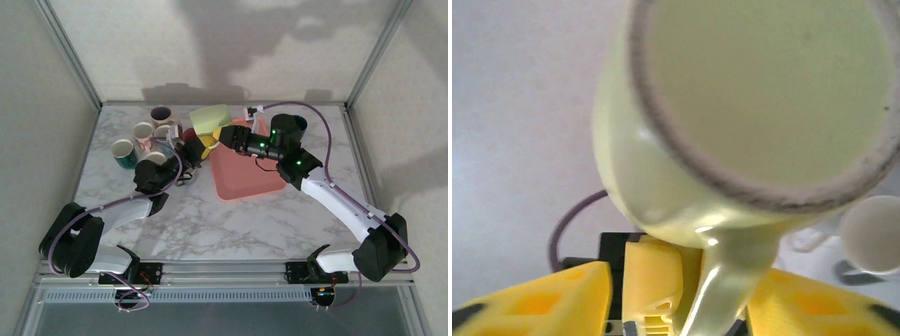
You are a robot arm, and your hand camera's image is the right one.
How far must I translate sideways so my jaws align with the handle located at (732, 280)? Give it in millimetres.
13mm right

